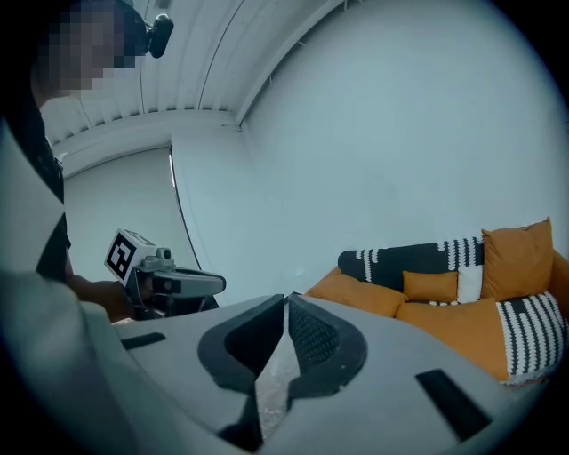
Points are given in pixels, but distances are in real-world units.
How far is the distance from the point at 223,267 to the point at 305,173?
1.313 meters

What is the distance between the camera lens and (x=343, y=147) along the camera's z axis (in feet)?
2.992

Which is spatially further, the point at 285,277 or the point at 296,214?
the point at 285,277

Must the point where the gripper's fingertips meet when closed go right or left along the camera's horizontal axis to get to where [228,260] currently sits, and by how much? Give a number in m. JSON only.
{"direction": "left", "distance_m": 0.632}

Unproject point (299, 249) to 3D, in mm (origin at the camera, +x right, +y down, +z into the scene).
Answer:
(156, 257, 1585)

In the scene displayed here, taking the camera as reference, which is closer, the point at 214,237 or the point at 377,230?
the point at 377,230

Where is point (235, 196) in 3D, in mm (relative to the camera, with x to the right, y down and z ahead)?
(-626, -382, 1569)

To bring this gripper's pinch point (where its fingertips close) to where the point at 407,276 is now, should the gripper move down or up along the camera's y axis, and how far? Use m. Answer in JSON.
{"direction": "down", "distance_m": 0.262}

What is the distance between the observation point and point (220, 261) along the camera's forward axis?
1.358 m

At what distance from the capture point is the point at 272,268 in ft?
5.595

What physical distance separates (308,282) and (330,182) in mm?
1187

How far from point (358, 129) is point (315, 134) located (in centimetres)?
39.7

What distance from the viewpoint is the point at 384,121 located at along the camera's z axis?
2.069 feet

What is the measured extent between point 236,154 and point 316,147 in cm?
115.2

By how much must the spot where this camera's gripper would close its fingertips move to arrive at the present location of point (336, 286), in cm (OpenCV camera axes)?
(34.0, 33.6, 70.8)

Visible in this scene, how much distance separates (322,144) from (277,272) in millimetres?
1559

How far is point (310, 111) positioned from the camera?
995 mm

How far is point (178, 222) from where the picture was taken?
132.6cm

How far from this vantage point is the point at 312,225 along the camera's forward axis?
135.5cm

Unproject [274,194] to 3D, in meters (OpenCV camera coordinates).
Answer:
(-0.150, -0.428, 1.667)

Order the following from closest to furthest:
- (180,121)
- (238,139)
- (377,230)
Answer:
1. (377,230)
2. (180,121)
3. (238,139)

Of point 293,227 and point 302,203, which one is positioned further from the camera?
point 293,227

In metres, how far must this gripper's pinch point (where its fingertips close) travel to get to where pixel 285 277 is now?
1.809

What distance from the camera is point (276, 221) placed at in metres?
1.772

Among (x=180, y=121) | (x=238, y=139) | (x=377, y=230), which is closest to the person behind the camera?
(x=377, y=230)

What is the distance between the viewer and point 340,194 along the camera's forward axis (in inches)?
41.20

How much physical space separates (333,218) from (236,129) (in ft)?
6.372
